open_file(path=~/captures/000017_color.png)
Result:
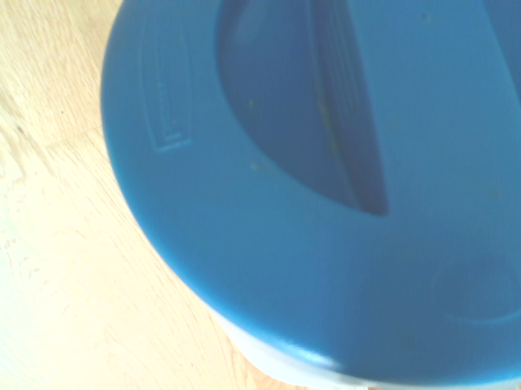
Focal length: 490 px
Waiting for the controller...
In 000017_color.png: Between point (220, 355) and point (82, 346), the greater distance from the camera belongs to point (220, 355).
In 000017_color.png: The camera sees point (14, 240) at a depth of 367 mm.
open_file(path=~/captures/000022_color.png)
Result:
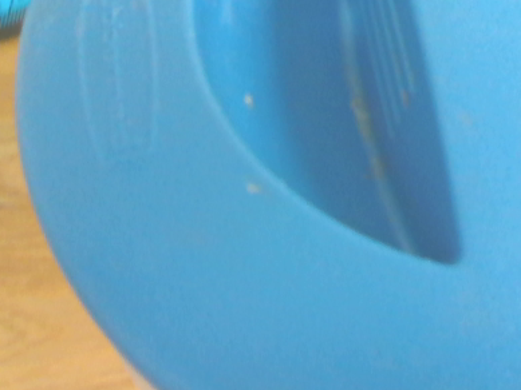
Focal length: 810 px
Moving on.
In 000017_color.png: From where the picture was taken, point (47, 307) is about 417 mm away.
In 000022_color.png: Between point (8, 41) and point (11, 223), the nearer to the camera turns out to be point (11, 223).
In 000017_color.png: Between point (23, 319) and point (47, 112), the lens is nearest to point (47, 112).
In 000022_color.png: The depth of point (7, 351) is 346 mm.
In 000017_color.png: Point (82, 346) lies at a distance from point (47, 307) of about 66 mm.
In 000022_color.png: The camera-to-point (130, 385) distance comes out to 339 mm.
